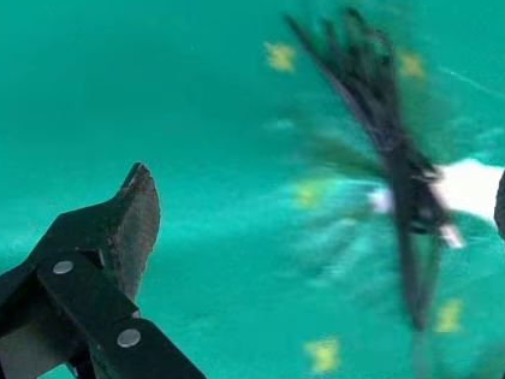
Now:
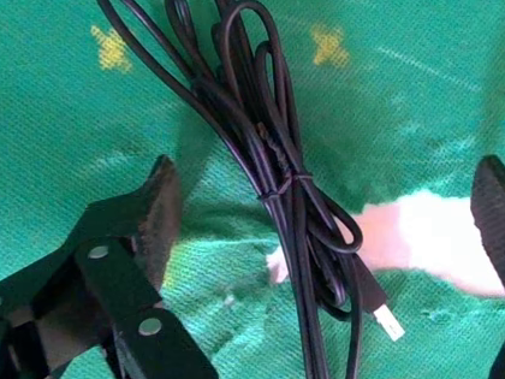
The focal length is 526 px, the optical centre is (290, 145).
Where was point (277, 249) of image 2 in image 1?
[379, 190]
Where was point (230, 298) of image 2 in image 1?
[349, 219]
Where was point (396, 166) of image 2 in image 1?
[454, 143]
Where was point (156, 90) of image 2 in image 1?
[306, 84]
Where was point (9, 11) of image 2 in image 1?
[218, 30]
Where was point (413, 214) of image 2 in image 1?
[465, 174]
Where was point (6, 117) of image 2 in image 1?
[213, 94]
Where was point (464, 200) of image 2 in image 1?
[498, 167]
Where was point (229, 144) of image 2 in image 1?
[354, 118]
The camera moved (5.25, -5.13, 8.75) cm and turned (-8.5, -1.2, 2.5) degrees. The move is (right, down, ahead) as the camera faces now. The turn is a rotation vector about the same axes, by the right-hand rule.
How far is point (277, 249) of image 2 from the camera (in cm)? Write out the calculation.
In image 1: (379, 190)
Lens distortion: small
With the camera's turn undone = (379, 190) rotated by (8.5, 1.2, -2.5) degrees = (390, 108)
Parallax in y = 108 - 249 = -141 px
Pixels from centre = 108 - 145 = -37 px
Depth = (focal length × move down - pixels from centre × move ahead) / parallax = (526 × (-5.13) - (-37) × 8.75) / (-141) = (-2698.38 - (-323.75)) / (-141) = -2374.63 / (-141) = 16.8 cm
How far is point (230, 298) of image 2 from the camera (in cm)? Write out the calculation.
In image 1: (349, 219)
Lens distortion: small
With the camera's turn undone = (349, 219) rotated by (8.5, 1.2, -2.5) degrees = (361, 138)
Parallax in y = 138 - 298 = -160 px
Pixels from centre = 138 - 145 = -7 px
Depth = (focal length × move down - pixels from centre × move ahead) / parallax = (526 × (-5.13) - (-7) × 8.75) / (-160) = (-2698.38 - (-61.25)) / (-160) = -2637.13 / (-160) = 16.5 cm
